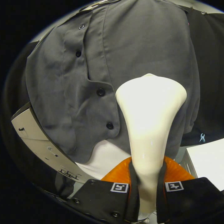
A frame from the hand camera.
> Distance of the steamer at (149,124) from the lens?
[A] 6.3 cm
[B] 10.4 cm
B
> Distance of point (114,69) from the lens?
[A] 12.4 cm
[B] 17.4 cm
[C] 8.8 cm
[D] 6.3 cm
B
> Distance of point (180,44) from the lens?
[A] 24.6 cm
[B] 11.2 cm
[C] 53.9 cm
B
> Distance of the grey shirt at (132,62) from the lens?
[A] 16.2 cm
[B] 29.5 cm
A
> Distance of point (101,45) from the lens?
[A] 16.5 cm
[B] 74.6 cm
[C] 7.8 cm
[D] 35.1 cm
A
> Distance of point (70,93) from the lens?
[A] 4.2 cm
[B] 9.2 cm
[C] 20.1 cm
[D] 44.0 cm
C
